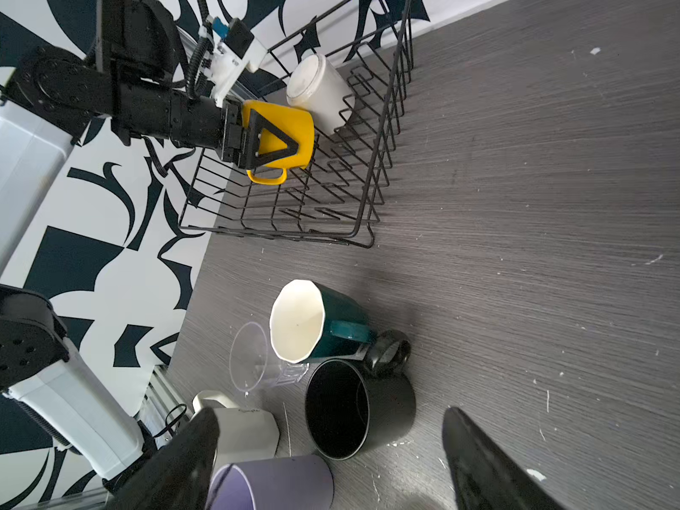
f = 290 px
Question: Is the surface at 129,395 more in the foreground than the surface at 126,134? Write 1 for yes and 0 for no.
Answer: 0

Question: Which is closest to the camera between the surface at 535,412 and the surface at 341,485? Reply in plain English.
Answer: The surface at 535,412 is nearer the lens.

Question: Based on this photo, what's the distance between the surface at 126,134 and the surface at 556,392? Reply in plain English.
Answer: Roughly 48.8 centimeters.

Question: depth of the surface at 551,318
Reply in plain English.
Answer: That's 26.6 centimeters.

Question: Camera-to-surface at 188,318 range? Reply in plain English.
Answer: 69.0 centimeters from the camera.

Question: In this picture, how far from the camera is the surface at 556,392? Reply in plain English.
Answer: That's 25.0 centimeters.

